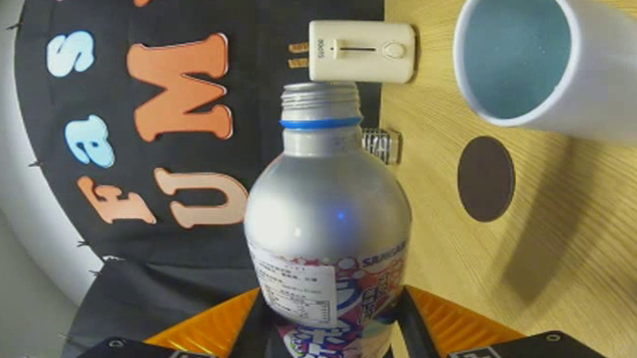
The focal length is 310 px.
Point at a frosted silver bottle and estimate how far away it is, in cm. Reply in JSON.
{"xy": [327, 211], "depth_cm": 9.6}
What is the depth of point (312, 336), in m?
0.12
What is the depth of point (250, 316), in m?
0.11
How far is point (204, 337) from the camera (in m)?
0.09
